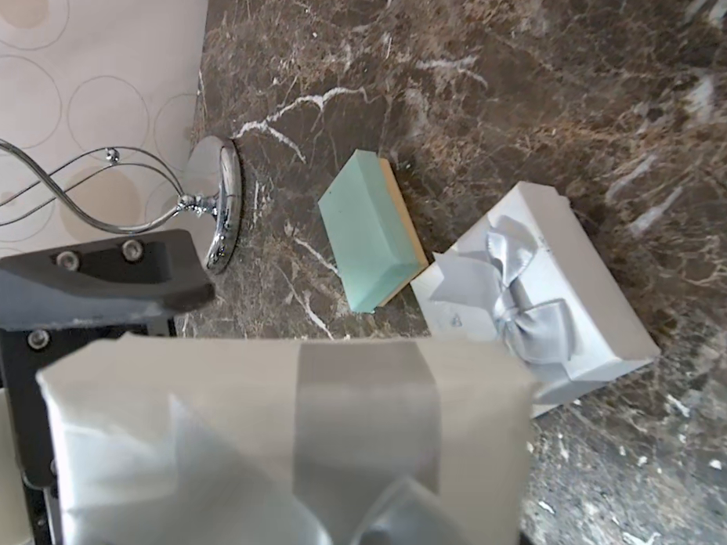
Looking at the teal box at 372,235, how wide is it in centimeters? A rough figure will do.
Approximately 5 cm.
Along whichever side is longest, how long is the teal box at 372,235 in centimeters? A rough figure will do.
Approximately 8 cm.
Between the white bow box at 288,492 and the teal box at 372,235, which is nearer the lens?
The white bow box.
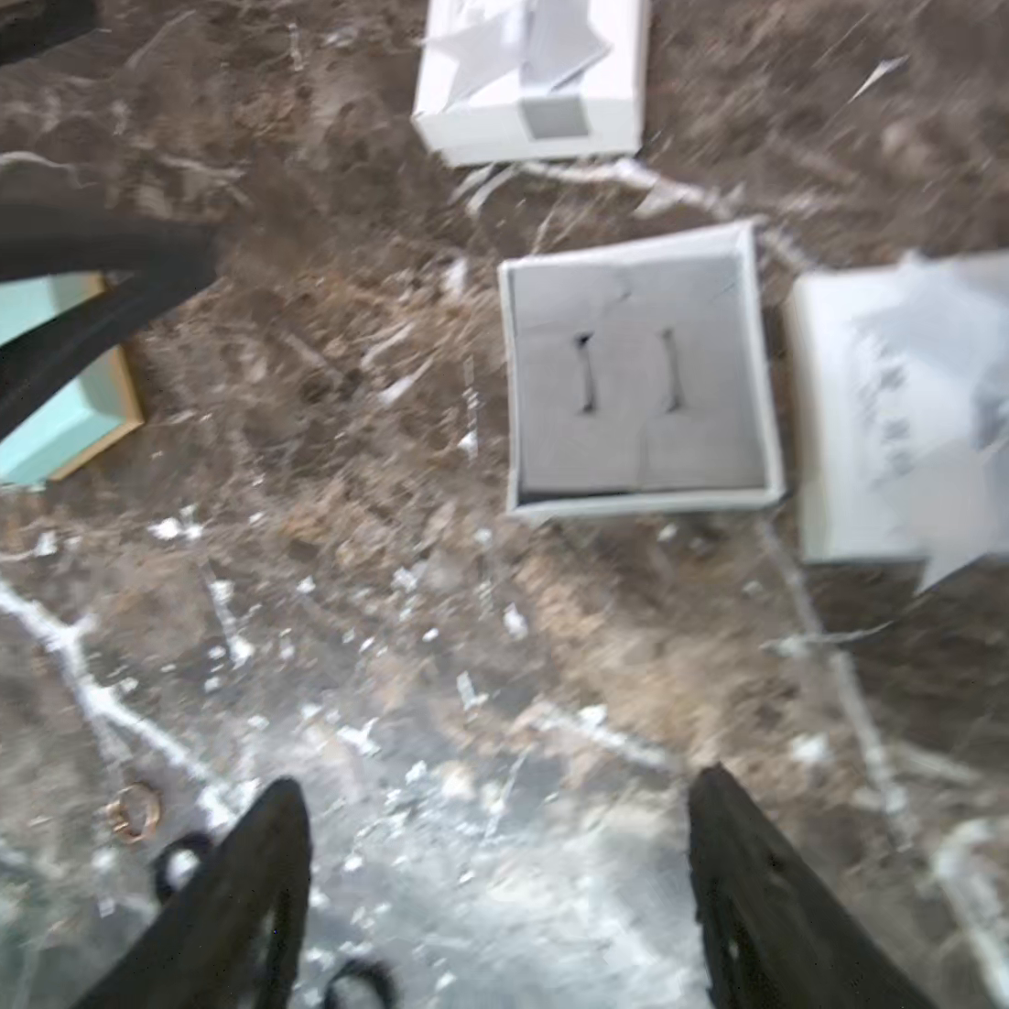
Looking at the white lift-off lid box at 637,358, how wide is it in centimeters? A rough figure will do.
Approximately 7 cm.
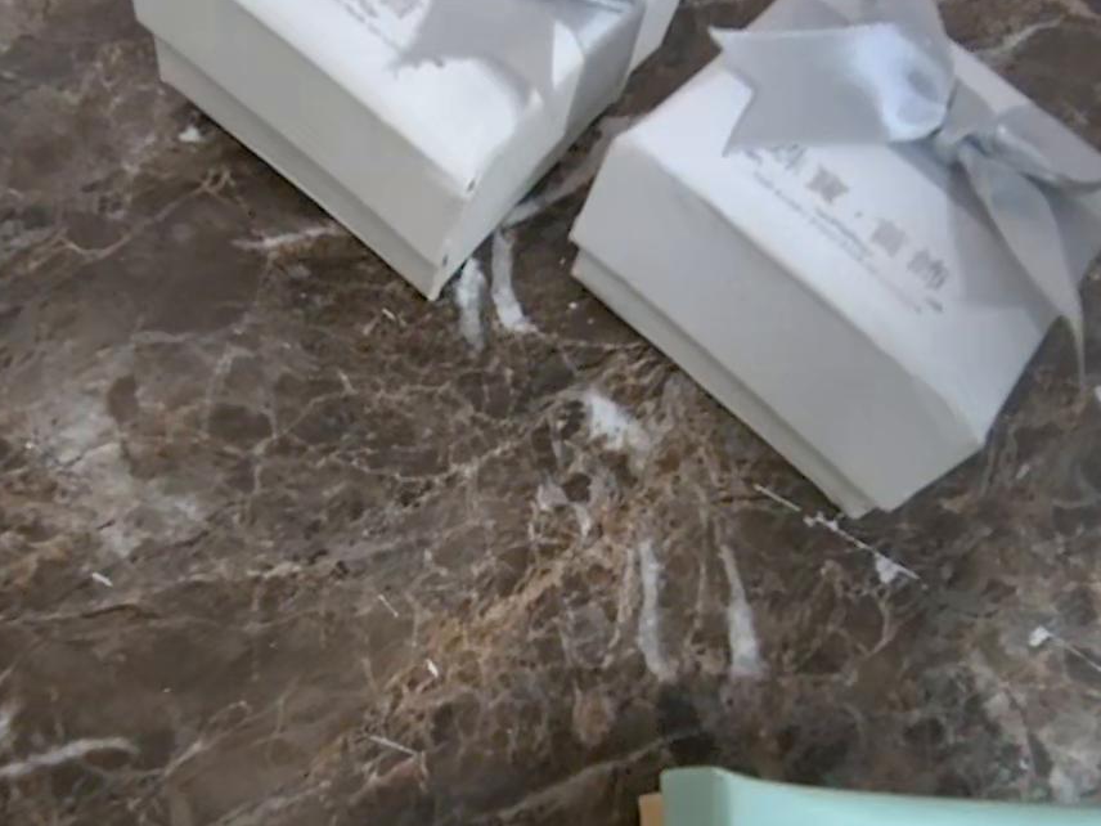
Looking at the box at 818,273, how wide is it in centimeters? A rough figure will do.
Approximately 7 cm.
